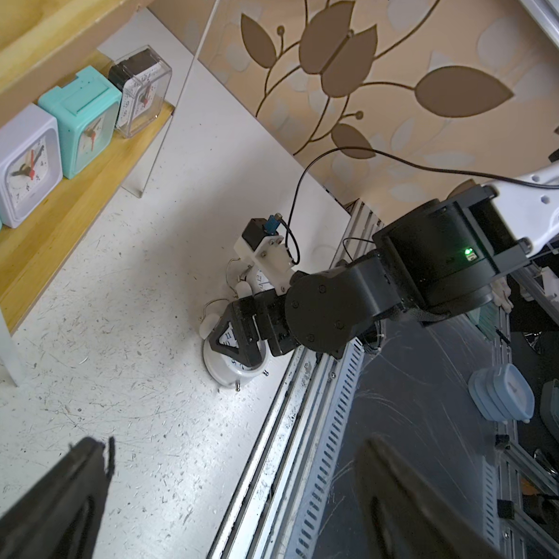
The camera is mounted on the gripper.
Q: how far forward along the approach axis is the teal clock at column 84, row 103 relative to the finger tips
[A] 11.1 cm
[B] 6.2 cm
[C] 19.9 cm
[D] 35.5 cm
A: C
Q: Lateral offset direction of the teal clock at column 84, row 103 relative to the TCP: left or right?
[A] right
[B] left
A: B
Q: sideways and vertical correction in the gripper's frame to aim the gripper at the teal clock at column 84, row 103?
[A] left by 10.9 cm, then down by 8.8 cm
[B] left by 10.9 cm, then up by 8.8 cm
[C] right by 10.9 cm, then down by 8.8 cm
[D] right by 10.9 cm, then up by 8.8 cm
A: B
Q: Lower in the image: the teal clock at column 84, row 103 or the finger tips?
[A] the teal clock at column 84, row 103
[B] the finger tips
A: B
